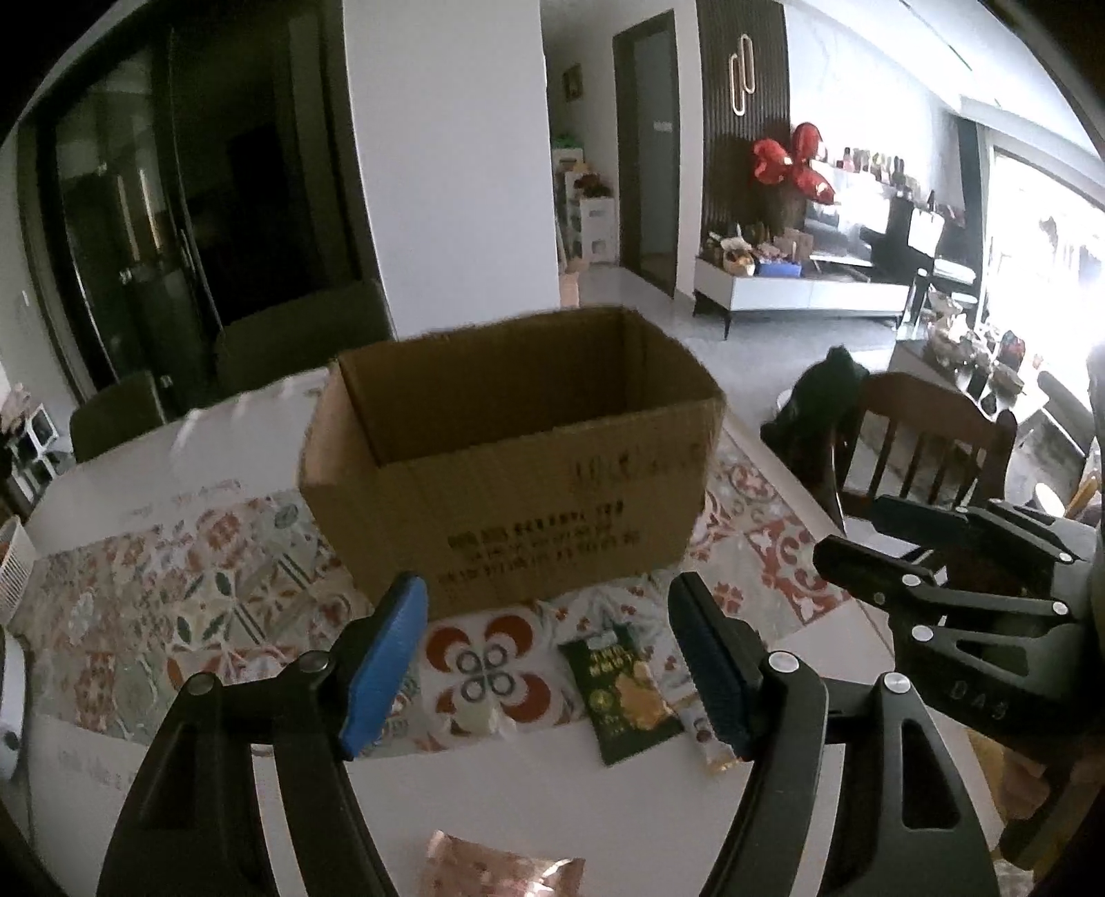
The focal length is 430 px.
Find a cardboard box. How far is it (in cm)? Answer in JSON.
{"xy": [523, 459], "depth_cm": 20.1}
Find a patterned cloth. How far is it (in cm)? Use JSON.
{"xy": [239, 590], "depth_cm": 30.9}
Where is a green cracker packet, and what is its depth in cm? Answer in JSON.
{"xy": [630, 717], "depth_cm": 22.2}
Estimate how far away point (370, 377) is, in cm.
29.8
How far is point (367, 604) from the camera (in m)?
0.301
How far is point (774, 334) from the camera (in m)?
2.254
